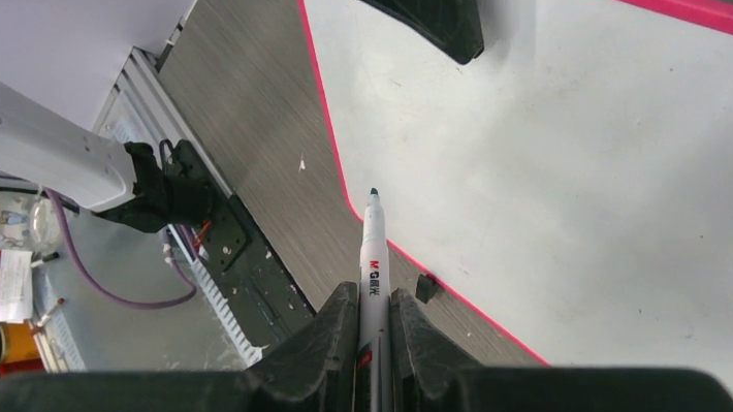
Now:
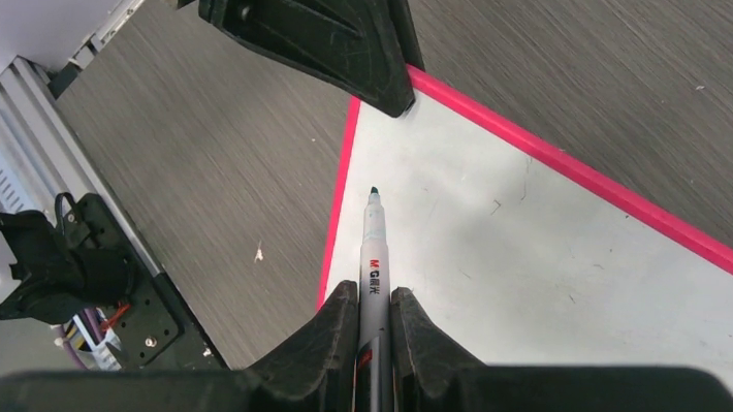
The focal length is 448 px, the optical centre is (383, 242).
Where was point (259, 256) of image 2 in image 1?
[302, 166]
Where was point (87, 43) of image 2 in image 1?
[177, 26]
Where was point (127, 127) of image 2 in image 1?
[204, 82]
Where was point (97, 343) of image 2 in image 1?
[192, 256]
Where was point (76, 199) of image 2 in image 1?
[174, 145]
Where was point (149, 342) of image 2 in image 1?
[225, 250]
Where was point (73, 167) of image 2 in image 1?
[171, 123]
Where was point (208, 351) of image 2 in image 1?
[269, 254]
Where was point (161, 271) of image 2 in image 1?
[233, 193]
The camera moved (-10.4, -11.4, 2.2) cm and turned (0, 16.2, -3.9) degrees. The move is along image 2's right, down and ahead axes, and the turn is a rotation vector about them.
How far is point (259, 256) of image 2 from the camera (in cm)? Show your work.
Match in image 1: (302, 166)
Lens distortion: small
With the camera's turn undone = (302, 166) rotated by (0, -16.2, 3.9) degrees = (166, 148)
Shift in y = 148 - 256 = -108 px
Pixels from centre = 148 - 242 = -94 px
Depth = (focal length · move down - pixels from centre · move ahead) / shift = (448 · (-11.4) - (-94) · 2.2) / (-108) = (-5107.2 - (-206.8)) / (-108) = -4900.4 / (-108) = 45.4 cm
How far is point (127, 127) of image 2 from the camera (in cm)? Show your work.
Match in image 1: (204, 82)
Lens distortion: small
With the camera's turn undone = (204, 82) rotated by (0, -16.2, 3.9) degrees = (48, 36)
Shift in y = 36 - 127 = -91 px
Pixels from centre = 36 - 242 = -206 px
Depth = (focal length · move down - pixels from centre · move ahead) / shift = (448 · (-11.4) - (-206) · 2.2) / (-91) = (-5107.2 - (-453.2)) / (-91) = -4654 / (-91) = 51.1 cm
